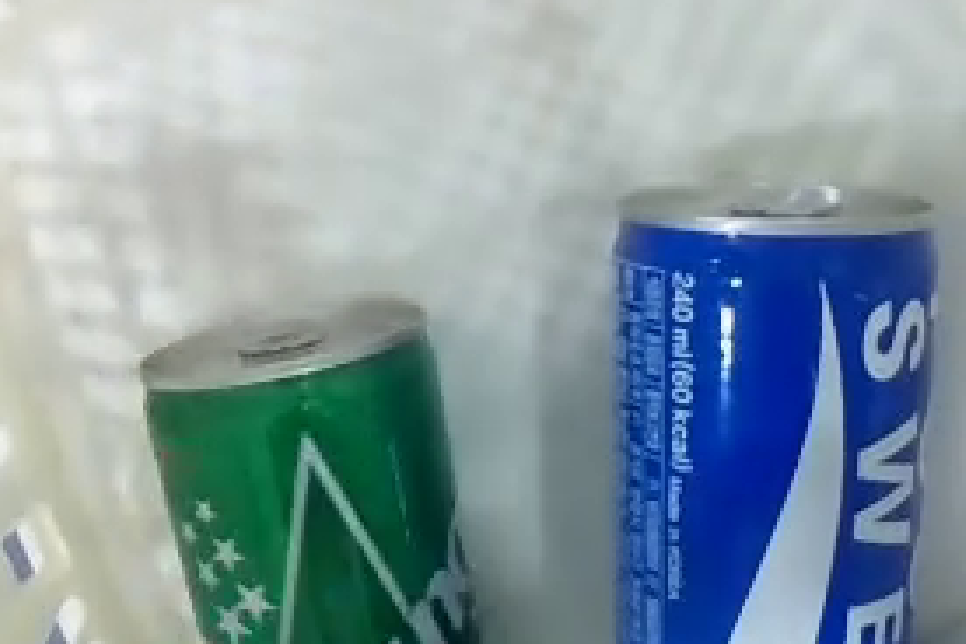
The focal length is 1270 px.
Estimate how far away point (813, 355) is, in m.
0.180
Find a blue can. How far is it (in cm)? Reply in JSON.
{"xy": [764, 565], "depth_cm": 19.0}
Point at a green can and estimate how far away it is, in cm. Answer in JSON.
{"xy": [337, 635], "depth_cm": 20.6}
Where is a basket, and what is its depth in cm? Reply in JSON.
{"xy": [561, 75], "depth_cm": 21.6}
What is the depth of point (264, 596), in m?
0.203
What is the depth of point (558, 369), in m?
0.236
